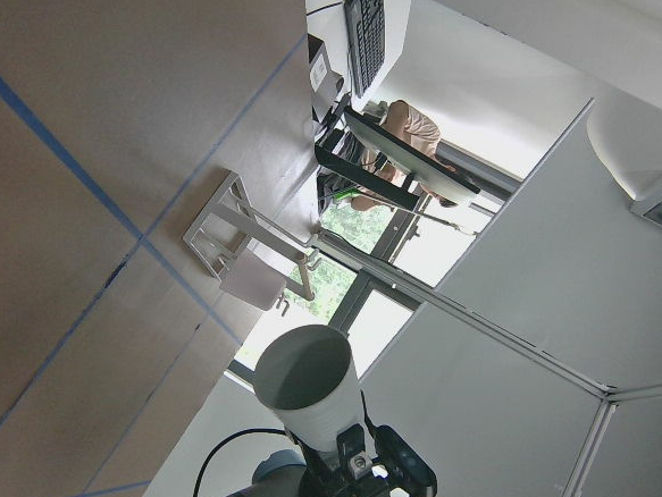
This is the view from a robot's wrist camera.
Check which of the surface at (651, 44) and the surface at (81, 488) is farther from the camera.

the surface at (651, 44)

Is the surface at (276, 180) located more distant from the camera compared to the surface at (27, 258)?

yes

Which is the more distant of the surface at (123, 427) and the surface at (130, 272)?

the surface at (123, 427)

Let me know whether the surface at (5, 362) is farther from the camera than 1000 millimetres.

no

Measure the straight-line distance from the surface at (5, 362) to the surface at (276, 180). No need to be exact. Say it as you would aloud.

five hundred seventy-four millimetres

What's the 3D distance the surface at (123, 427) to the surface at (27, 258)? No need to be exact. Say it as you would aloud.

five hundred fifty-nine millimetres

